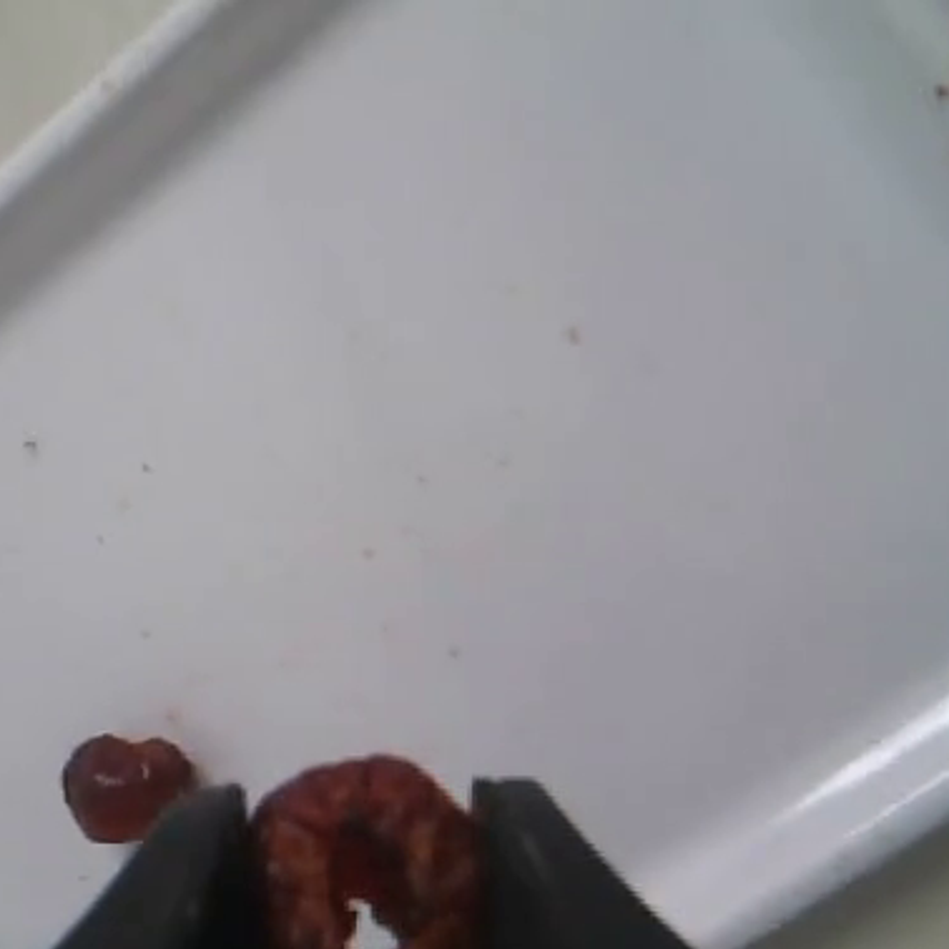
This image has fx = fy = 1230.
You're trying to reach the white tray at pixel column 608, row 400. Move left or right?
It's right for the white tray at pixel column 608, row 400.
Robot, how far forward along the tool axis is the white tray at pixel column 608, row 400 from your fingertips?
Roughly 116 mm.
